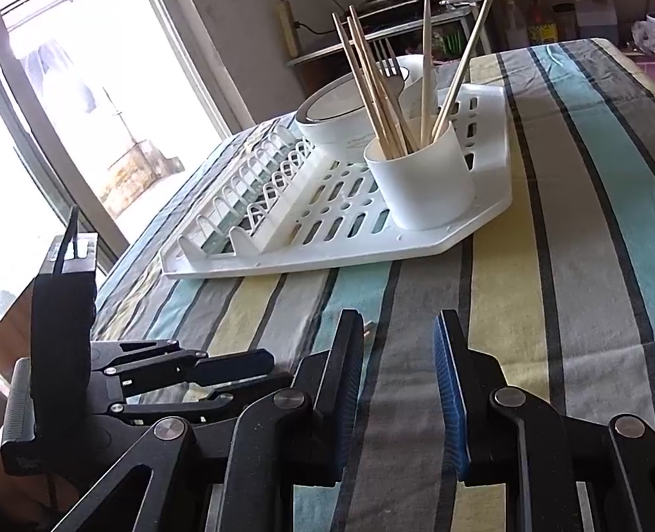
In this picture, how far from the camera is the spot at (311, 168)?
17.7 in
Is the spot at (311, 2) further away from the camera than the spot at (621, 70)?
yes
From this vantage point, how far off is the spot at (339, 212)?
14.1 in
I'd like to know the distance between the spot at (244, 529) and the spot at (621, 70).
20.8 in
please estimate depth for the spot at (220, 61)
46.9 in
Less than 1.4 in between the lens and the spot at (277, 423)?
no
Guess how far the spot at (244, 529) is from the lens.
2.0 in
